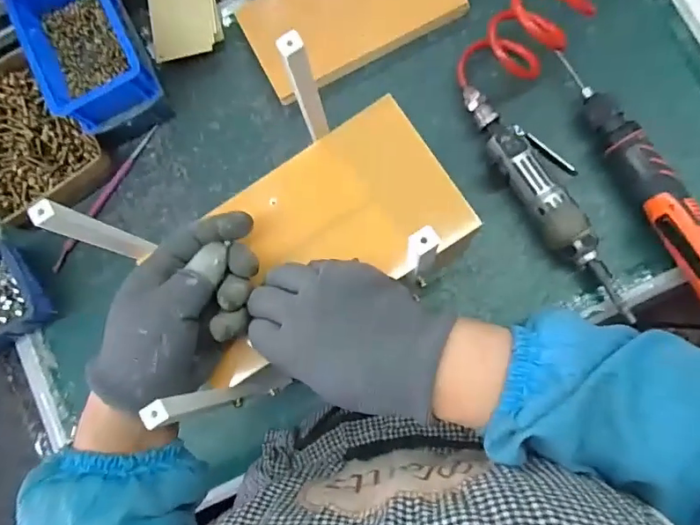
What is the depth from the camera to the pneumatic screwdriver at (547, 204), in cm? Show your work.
Edges: (474, 87), (629, 323)
Real size across the line of sight ≈ 27.9 cm
Size in the image = √((629 − 474)² + (323 − 87)²) = 282 px
Focal length ≈ 500 px
Depth = focal length × real size ÷ size in the image = 500 × 27.9 ÷ 282 = 49.5 cm
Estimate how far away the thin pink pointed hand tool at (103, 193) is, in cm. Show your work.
Edges: (154, 126), (53, 269)
Real size across the line of sight ≈ 20.0 cm
Size in the image = √((154 − 53)² + (269 − 126)²) = 175 px
Depth = focal length × real size ÷ size in the image = 500 × 20.0 ÷ 175 = 57.1 cm
